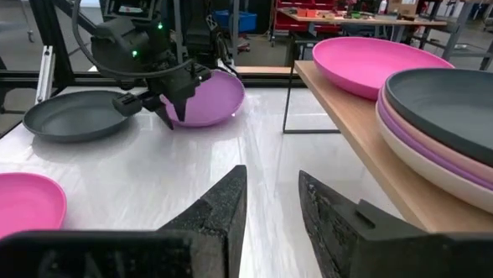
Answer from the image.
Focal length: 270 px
In gripper-forward terms, how far away is the hot pink plate at <357, 60> from the tips? Reply in plain English. Along the gripper's pointing direction, the hot pink plate at <357, 60> lies ahead of the fingertips by 33.6cm.
Give the lateral move that would center the gripper on the black plate at <451, 102>. Reply in plain English. For the fingers to line up with the black plate at <451, 102>, the hand should shift 18.9cm to the right.
How far sideways must you move the gripper to be aligned with the hot pink plate at <357, 60>? Reply in plain English. To be in line with the hot pink plate at <357, 60>, the fingertips should slide 16.8cm to the right.
wrist cam: the hot pink plate at <357, 60> above or below the jaws' center line, how far
Reply in plain English. Viewed through the wrist-mounted camera, the hot pink plate at <357, 60> is displaced vertically from the gripper's boresight by 0.6cm up.
How much reach is still needed along the approach axis to get level with the black plate at <451, 102>? Reply in plain English. Measured along the approach axis, the fingertips are short of the black plate at <451, 102> by 15.5cm.
